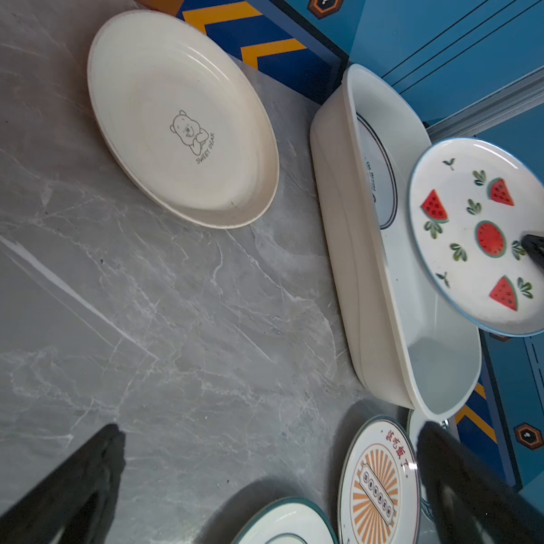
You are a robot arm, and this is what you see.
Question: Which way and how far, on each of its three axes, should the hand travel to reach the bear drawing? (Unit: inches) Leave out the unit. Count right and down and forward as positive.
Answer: (-3.2, -2.6, 10.8)

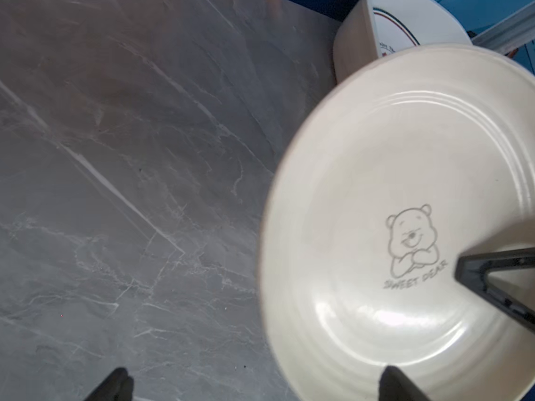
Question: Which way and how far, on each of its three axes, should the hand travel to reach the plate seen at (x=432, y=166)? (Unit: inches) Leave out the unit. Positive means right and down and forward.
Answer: (4.1, -1.0, 4.3)

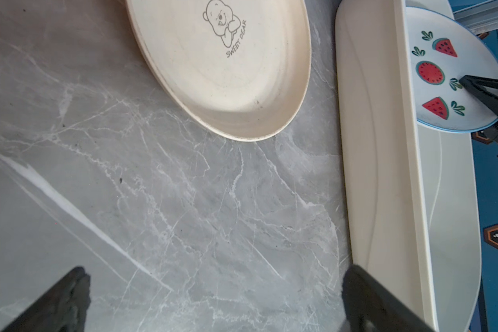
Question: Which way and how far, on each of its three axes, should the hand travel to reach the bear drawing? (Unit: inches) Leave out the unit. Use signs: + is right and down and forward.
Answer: (0.4, -2.5, 7.5)

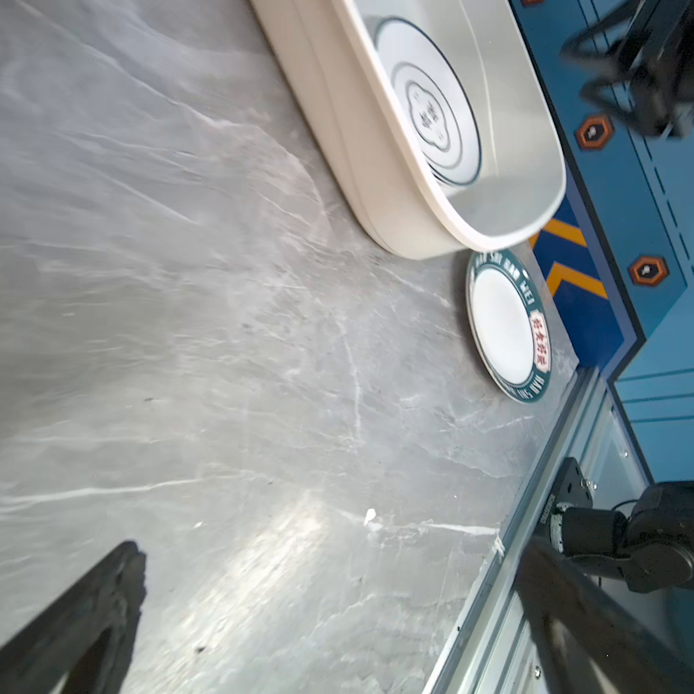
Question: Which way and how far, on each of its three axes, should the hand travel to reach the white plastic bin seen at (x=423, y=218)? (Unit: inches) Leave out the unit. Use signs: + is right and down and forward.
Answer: (2.7, -1.4, 9.0)

